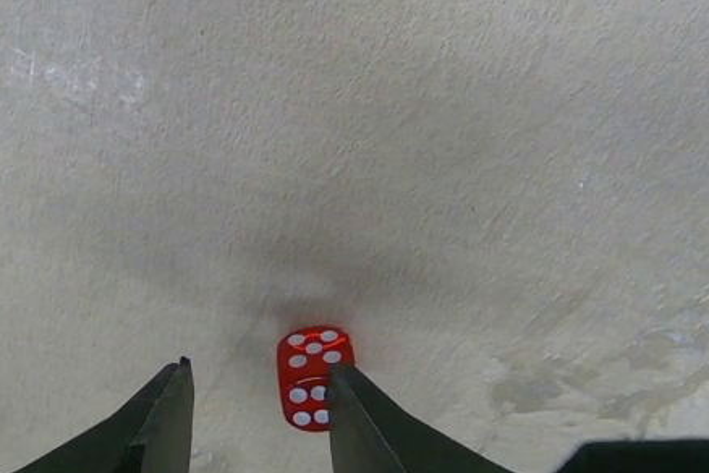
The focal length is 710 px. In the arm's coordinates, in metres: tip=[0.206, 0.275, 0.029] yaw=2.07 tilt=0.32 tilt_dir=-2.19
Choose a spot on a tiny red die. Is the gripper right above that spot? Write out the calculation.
Tiny red die: at (313, 345)
Spot straight below the gripper: (274, 307)
Error right in the image ≈ 0.010 m
Error up in the image ≈ -0.008 m
Image right, in the arm's axes = (cos(yaw), sin(yaw)) = (cos(2.07), sin(2.07)) = (-0.479, 0.878)
Image up, in the arm's axes = (-sin(yaw), cos(yaw)) = (-0.878, -0.479)
Move = error right · image right + error up · image up = 0.010 · (-0.479, 0.878) + (-0.008) · (-0.878, -0.479) = (0.002, 0.013) m
Goal = tip + move = (0.206, 0.275) + (0.002, 0.013) = (0.208, 0.288) m
Length of the move = √(0.002² + 0.013²) = 0.013 m
Lined up (within 0.02 m)? 0.013 < 0.02, so yes
